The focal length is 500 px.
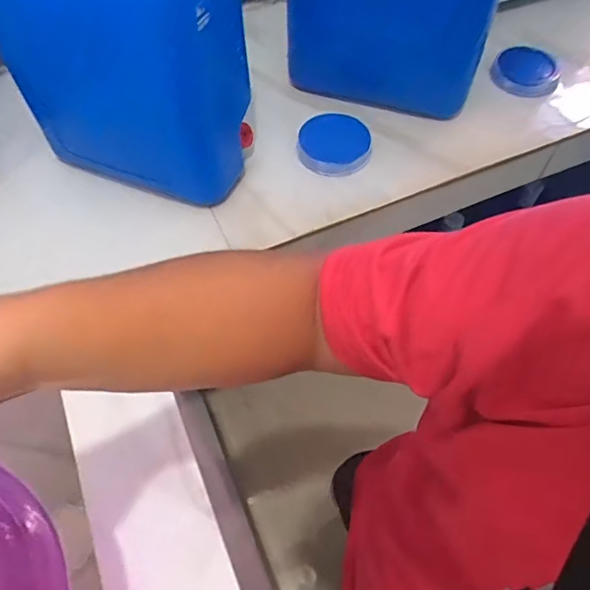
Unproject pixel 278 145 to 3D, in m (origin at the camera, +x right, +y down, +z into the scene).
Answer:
(-0.029, -0.253, 0.841)

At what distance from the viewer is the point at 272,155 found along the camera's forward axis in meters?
0.841

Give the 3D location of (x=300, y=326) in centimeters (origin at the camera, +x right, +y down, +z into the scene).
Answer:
(0.4, 2.1, 33.4)

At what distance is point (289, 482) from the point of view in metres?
1.353

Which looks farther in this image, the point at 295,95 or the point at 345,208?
the point at 295,95

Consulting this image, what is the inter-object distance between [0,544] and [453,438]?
0.307 meters

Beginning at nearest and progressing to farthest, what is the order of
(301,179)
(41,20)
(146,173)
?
(41,20)
(146,173)
(301,179)

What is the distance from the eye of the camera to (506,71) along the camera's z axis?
2.927ft

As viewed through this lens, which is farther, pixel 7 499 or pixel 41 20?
pixel 41 20

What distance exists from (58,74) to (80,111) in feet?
0.177

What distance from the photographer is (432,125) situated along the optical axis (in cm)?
89.9

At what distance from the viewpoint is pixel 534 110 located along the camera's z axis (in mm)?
949

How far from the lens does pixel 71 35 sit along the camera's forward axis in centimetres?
59.1

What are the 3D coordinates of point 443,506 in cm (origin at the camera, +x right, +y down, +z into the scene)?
(10.1, 14.5, 34.0)

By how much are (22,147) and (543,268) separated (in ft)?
3.552

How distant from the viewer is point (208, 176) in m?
0.732

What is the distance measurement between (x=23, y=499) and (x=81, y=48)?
51.2 centimetres

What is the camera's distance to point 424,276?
297 mm

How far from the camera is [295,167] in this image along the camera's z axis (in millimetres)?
849

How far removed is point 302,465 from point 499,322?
3.912 feet

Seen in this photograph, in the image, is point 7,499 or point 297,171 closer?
point 7,499

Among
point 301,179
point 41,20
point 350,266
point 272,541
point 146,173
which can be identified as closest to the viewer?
point 350,266
